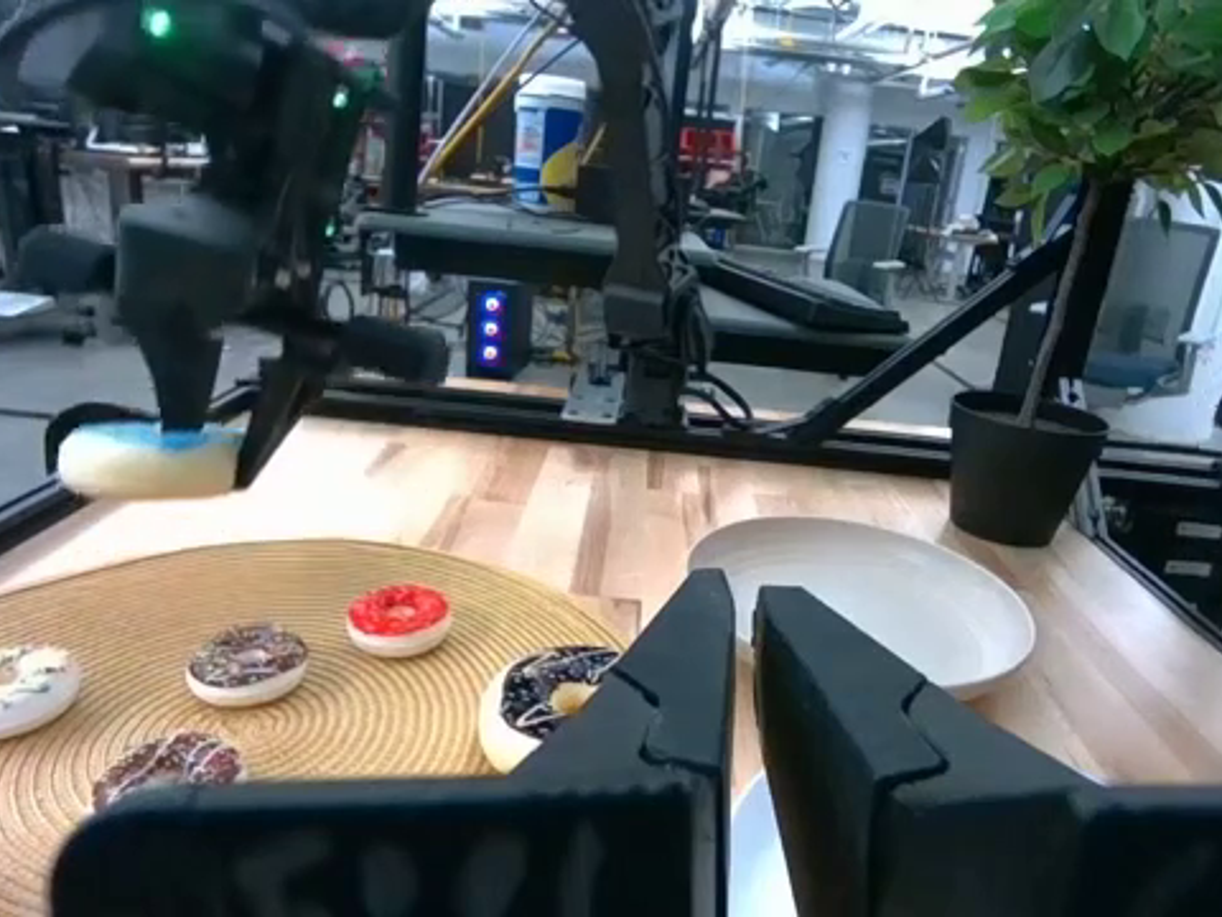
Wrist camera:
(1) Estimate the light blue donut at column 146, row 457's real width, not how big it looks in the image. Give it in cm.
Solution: 3.6 cm
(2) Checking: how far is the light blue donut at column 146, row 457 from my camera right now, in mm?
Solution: 389 mm
